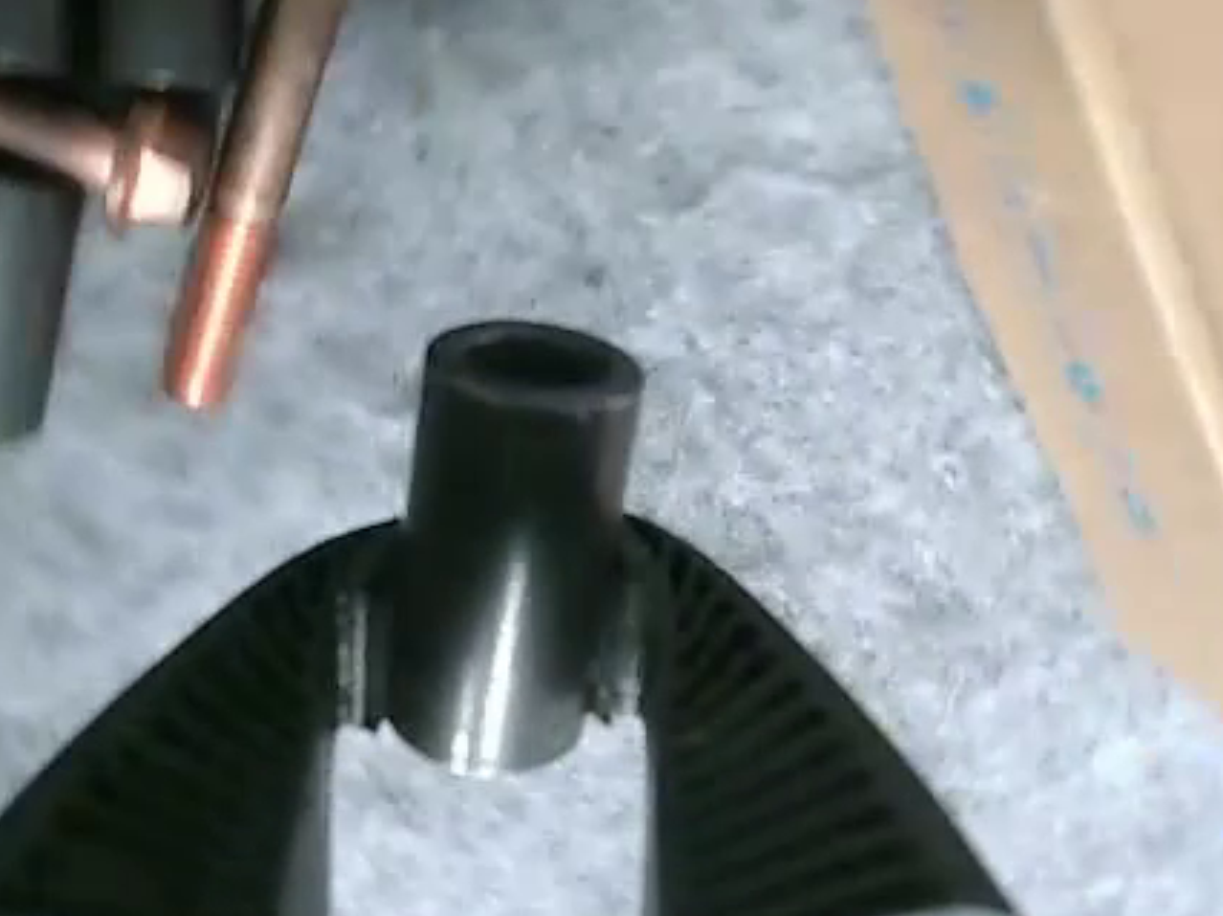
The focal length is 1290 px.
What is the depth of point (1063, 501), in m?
0.212
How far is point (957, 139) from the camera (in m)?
0.174
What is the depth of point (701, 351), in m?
0.194
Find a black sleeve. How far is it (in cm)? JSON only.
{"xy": [526, 443], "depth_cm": 10.4}
